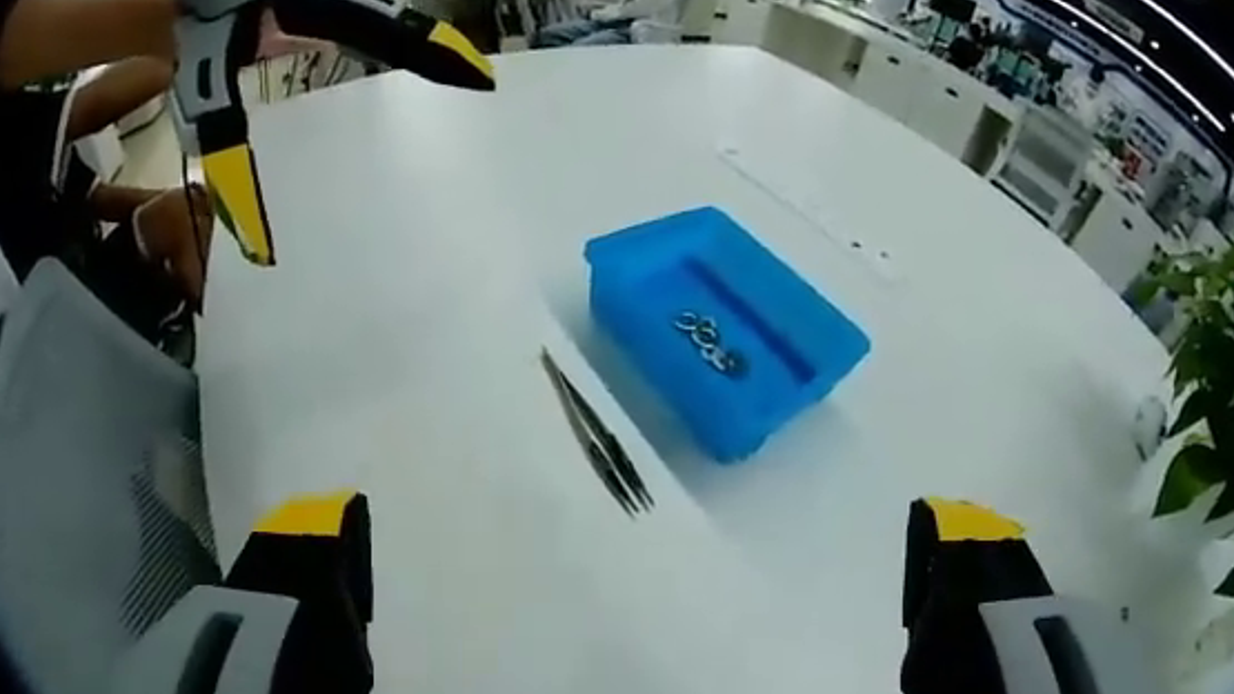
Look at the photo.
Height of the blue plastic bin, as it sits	5.1 centimeters
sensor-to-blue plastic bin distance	32.9 centimeters
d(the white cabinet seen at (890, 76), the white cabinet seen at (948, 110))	39.2 centimeters
